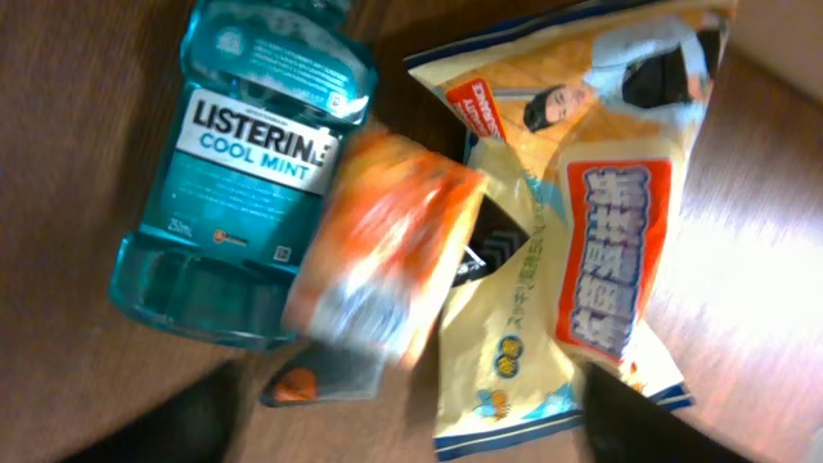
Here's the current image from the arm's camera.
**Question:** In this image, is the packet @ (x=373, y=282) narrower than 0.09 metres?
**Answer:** yes

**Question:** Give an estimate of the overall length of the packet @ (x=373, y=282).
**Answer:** The real-world length of the packet @ (x=373, y=282) comes to approximately 0.083 metres.

